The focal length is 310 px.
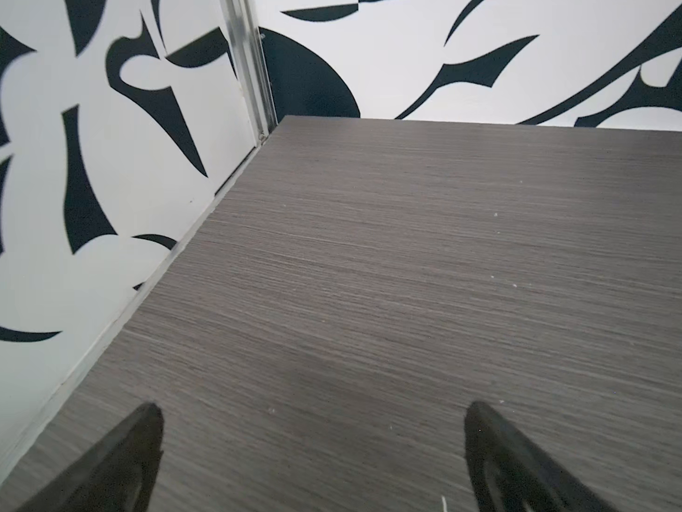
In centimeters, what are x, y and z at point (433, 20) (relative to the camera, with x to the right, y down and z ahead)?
(10.7, -26.1, 38.3)

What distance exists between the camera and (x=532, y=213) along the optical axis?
0.989 ft

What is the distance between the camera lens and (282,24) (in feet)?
1.359

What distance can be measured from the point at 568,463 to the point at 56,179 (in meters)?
0.377

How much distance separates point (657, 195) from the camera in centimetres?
30.9

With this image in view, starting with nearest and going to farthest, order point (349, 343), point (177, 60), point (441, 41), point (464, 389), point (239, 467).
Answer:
point (239, 467)
point (464, 389)
point (349, 343)
point (177, 60)
point (441, 41)

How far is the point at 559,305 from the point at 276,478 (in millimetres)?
211

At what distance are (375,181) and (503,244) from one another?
139 mm

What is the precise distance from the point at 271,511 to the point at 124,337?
168 mm

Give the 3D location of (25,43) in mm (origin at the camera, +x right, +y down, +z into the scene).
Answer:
(-226, -142, 194)

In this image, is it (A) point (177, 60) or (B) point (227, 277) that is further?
(A) point (177, 60)

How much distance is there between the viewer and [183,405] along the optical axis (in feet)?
0.646

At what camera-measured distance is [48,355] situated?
23.6cm

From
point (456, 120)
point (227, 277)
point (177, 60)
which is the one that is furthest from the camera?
point (456, 120)

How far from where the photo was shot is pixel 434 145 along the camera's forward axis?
0.393 metres

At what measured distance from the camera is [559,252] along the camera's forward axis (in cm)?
26.9

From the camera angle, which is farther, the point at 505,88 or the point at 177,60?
the point at 505,88

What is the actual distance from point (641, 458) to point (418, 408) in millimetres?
103

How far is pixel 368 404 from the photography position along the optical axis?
194 millimetres

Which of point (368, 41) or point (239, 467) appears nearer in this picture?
point (239, 467)

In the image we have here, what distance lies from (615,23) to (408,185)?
0.850 feet

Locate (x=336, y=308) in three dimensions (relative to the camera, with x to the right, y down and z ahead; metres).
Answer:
(-0.005, 0.037, 0.242)

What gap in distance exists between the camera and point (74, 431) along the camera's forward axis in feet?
0.616
